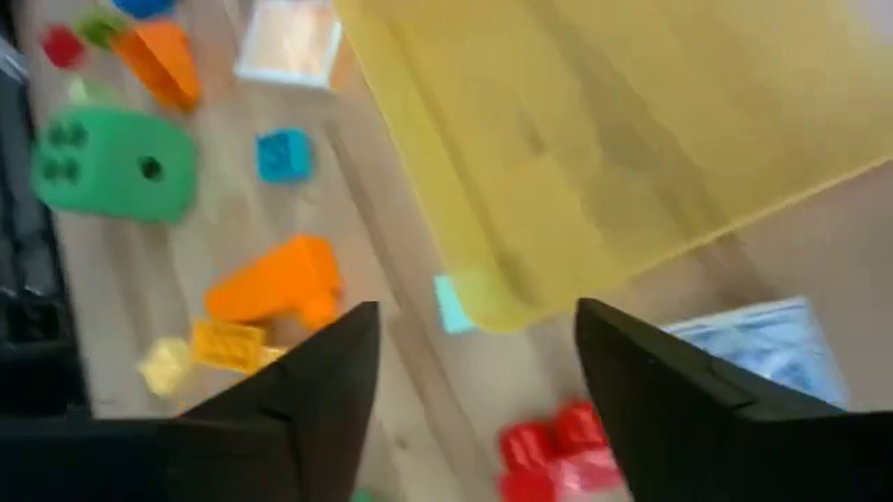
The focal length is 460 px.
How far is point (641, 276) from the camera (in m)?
0.248
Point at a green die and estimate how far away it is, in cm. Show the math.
Pixel: (113, 169)
Edge pixels: (108, 214), (122, 109)
Size in the image = √((122 - 108)² + (214 - 109)²) = 106 px
True size ≈ 7.9 cm
Distance from the camera = focal length · true size / size in the image = 460 · 7.9 / 106 = 34.3 cm
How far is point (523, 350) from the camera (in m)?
0.267
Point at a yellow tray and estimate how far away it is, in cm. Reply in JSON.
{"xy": [611, 126], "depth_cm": 26.4}
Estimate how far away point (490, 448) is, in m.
0.268
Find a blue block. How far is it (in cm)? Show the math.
Pixel: (283, 147)
Edge pixels: (258, 156), (311, 156)
Size in the image = 311 - 258 = 53 px
True size ≈ 4.0 cm
Distance from the camera = focal length · true size / size in the image = 460 · 4.0 / 53 = 34.7 cm
